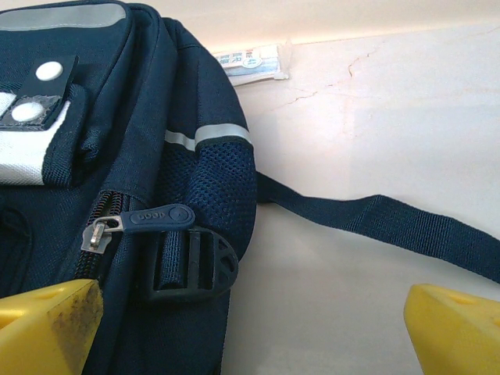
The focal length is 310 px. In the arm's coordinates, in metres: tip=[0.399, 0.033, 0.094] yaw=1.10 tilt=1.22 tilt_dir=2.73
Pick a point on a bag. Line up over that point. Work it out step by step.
Bag: at (129, 179)
Going straight down, the gripper lands at: (279, 363)
Gap right in the image: about -0.056 m
Gap up in the image: about 0.057 m
Image right, in the arm's axes = (cos(yaw), sin(yaw)) = (cos(1.10), sin(1.10)) = (0.454, 0.891)
Image up, in the arm's axes = (-sin(yaw), cos(yaw)) = (-0.891, 0.454)
Move = gap right * image right + gap up * image up = -0.056 * (0.454, 0.891) + 0.057 * (-0.891, 0.454) = (-0.076, -0.024) m
Target = tip + move = (0.399, 0.033) + (-0.076, -0.024) = (0.323, 0.009) m
Length of the move = sqrt((-0.076)^2 + (-0.024)^2) = 0.080 m
Already lined up (within 0.02 m)? 0.080 >= 0.02, so no
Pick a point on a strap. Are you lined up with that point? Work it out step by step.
Strap: at (380, 218)
Going straight down, the gripper lands at: (279, 363)
Gap right in the image: about 0.063 m
Gap up in the image: about 0.064 m
Image right, in the arm's axes = (cos(yaw), sin(yaw)) = (cos(1.10), sin(1.10)) = (0.454, 0.891)
Image up, in the arm's axes = (-sin(yaw), cos(yaw)) = (-0.891, 0.454)
Move = gap right * image right + gap up * image up = 0.063 * (0.454, 0.891) + 0.064 * (-0.891, 0.454) = (-0.028, 0.085) m
Target = tip + move = (0.399, 0.033) + (-0.028, 0.085) = (0.371, 0.118) m
Length of the move = sqrt((-0.028)^2 + 0.085^2) = 0.089 m
Lined up (within 0.02 m)? 0.089 >= 0.02, so no
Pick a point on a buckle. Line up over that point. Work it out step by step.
Buckle: at (208, 279)
Going straight down, the gripper lands at: (279, 363)
Gap right in the image: about -0.021 m
Gap up in the image: about 0.016 m
Image right, in the arm's axes = (cos(yaw), sin(yaw)) = (cos(1.10), sin(1.10)) = (0.454, 0.891)
Image up, in the arm's axes = (-sin(yaw), cos(yaw)) = (-0.891, 0.454)
Move = gap right * image right + gap up * image up = -0.021 * (0.454, 0.891) + 0.016 * (-0.891, 0.454) = (-0.024, -0.011) m
Target = tip + move = (0.399, 0.033) + (-0.024, -0.011) = (0.375, 0.022) m
Length of the move = sqrt((-0.024)^2 + (-0.011)^2) = 0.026 m
Already lined up (within 0.02 m)? 0.026 >= 0.02, so no
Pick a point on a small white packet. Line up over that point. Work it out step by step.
Small white packet: at (255, 64)
Going straight down, the gripper lands at: (279, 363)
Gap right in the image: about -0.008 m
Gap up in the image: about 0.319 m
Image right, in the arm's axes = (cos(yaw), sin(yaw)) = (cos(1.10), sin(1.10)) = (0.454, 0.891)
Image up, in the arm's axes = (-sin(yaw), cos(yaw)) = (-0.891, 0.454)
Move = gap right * image right + gap up * image up = -0.008 * (0.454, 0.891) + 0.319 * (-0.891, 0.454) = (-0.288, 0.138) m
Target = tip + move = (0.399, 0.033) + (-0.288, 0.138) = (0.111, 0.171) m
Length of the move = sqrt((-0.288)^2 + 0.138^2) = 0.319 m
Already lined up (within 0.02 m)? 0.319 >= 0.02, so no
